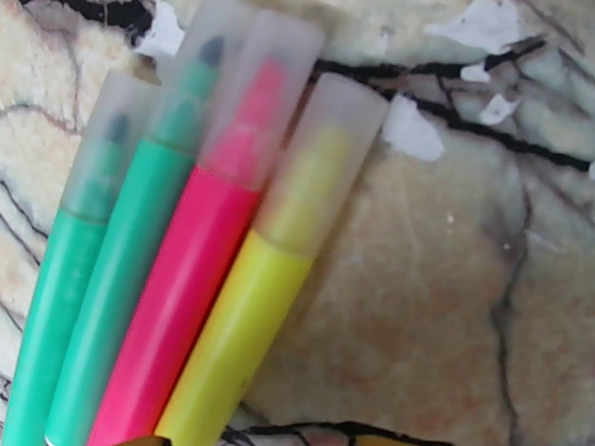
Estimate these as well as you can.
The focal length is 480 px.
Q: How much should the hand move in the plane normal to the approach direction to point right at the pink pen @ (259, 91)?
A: 0.3cm left, 5.8cm up
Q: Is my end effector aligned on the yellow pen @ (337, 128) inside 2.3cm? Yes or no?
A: no
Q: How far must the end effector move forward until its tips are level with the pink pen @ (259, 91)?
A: approximately 3.8cm
